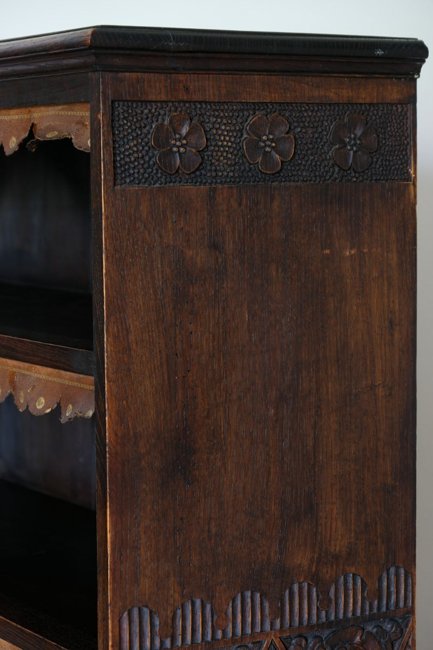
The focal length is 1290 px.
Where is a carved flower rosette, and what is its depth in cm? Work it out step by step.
Location: (178, 143)
Endpoints: (174, 173), (179, 113)
Size in the image = √((179 - 174)² + (173 - 113)²) = 60 px
Physical size ≈ 5.4 cm
Distance from the camera = focal length × physical size / size in the image = 1290 × 5.4 / 60 = 116.1 cm
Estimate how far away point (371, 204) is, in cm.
122.2
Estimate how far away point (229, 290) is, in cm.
118.4
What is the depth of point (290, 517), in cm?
122.5
